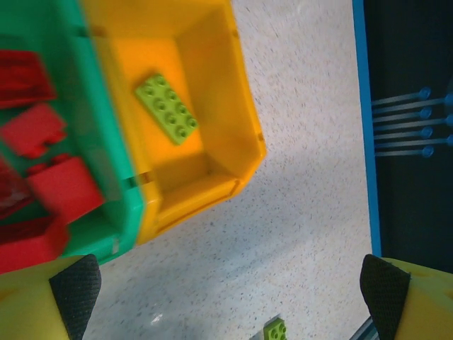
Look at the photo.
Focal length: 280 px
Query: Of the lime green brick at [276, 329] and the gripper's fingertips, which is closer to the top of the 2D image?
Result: The gripper's fingertips are nearer the top of the 2D image than the lime green brick at [276, 329].
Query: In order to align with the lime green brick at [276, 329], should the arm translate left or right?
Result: For the lime green brick at [276, 329], it's right.
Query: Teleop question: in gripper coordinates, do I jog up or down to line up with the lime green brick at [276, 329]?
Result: It's down in the gripper's frame.
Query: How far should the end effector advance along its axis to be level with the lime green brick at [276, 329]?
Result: 0.156 m in the pointing direction.
